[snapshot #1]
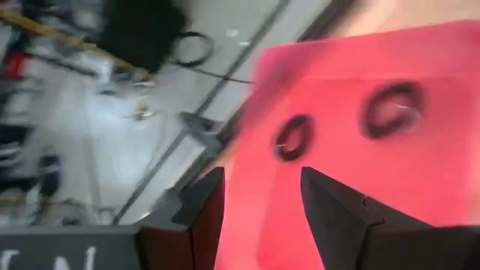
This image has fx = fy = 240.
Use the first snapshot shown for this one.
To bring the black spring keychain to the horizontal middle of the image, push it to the left.
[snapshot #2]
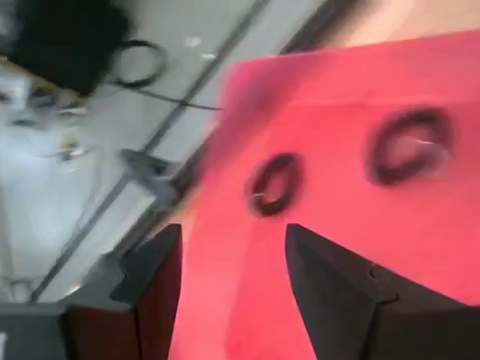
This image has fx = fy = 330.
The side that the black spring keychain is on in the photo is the right.
